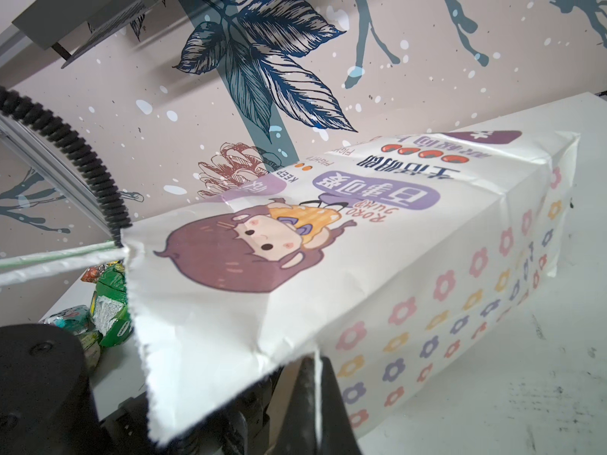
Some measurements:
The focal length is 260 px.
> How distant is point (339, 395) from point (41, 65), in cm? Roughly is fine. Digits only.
82
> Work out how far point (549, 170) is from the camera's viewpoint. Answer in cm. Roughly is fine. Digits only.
16
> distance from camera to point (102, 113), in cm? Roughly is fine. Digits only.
61
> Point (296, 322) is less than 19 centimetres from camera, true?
Yes.
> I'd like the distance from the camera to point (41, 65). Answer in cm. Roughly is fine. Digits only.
56
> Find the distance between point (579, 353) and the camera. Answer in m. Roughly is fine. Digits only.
0.19
